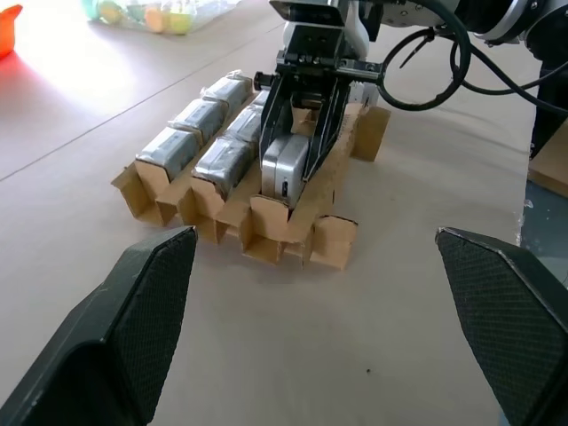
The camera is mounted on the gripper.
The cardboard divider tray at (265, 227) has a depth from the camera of 230 millimetres.
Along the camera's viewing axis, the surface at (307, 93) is 234 millimetres out.
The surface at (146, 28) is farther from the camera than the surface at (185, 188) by 264 millimetres.
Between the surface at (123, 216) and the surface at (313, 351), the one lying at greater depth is the surface at (123, 216).
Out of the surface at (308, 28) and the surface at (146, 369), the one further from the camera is the surface at (308, 28).
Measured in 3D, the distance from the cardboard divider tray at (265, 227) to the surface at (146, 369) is 164 millimetres.
